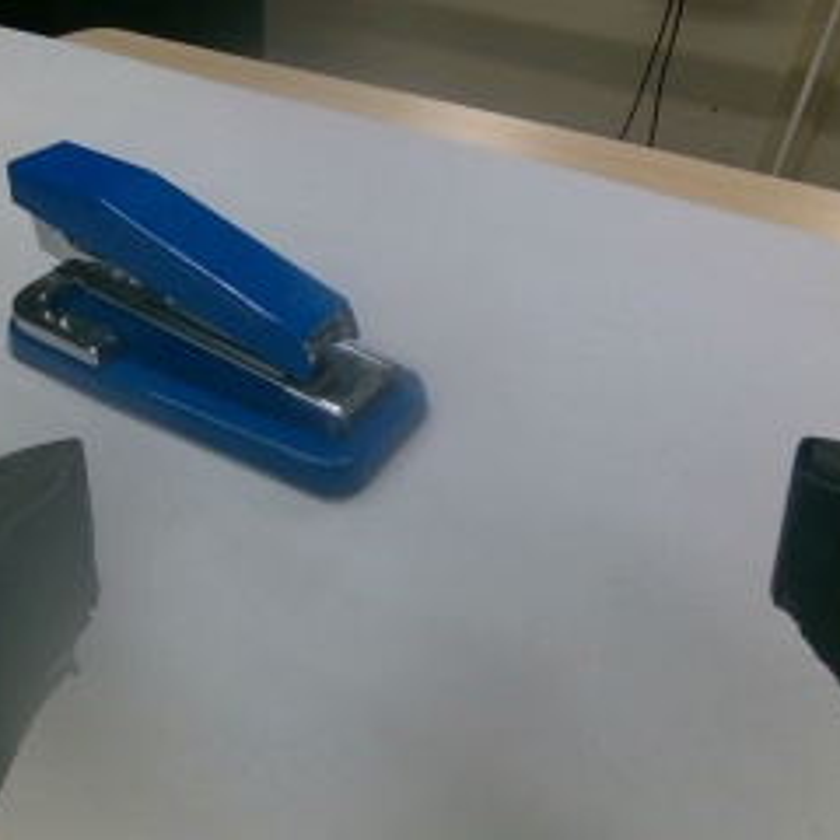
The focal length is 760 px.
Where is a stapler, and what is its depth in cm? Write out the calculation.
Position in the image: (173, 320)
Opposite edges: (151, 421), (244, 236)
Apparent span = sqrt((244 - 151)^2 + (421 - 236)^2) = 207 px
Physical span ≈ 5.8 cm
Depth = focal length * physical span / apparent span = 760 * 5.8 / 207 = 21.3 cm
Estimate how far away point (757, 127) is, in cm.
127.7
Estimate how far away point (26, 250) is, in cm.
29.3
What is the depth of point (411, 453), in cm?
21.0
